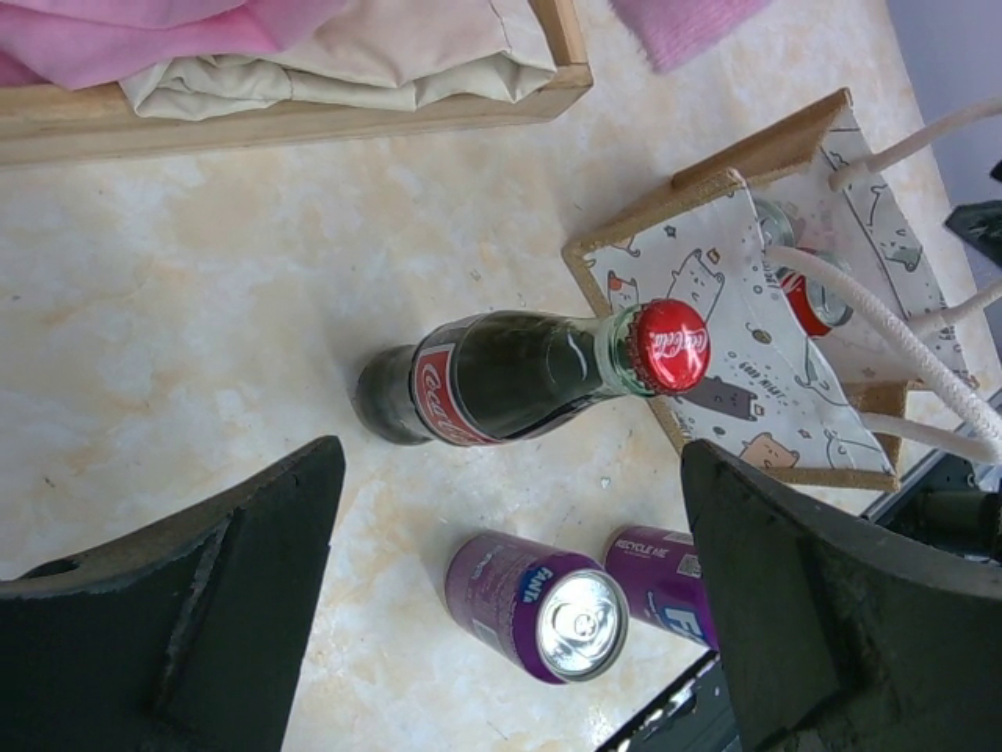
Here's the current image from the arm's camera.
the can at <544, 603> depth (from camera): 29.2 cm.
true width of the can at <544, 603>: 6.3 cm.
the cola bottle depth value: 22.7 cm.
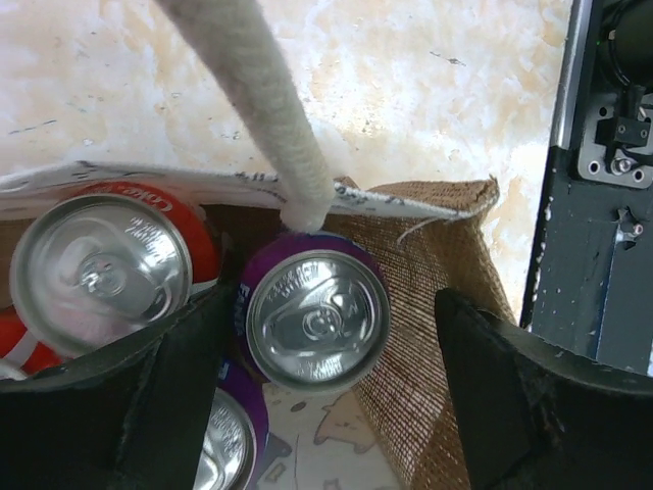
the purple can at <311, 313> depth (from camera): 12.9 cm.
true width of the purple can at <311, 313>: 5.2 cm.
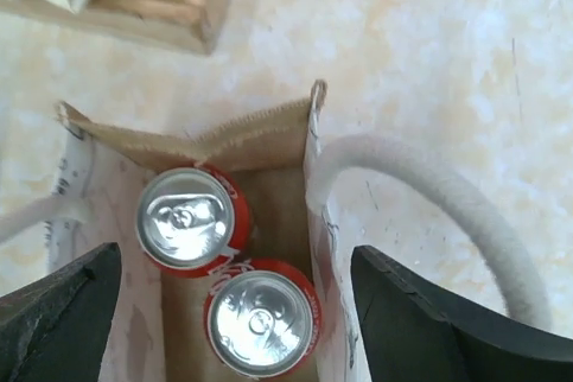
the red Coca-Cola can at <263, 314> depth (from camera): 23.8 cm.
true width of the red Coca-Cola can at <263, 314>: 6.0 cm.
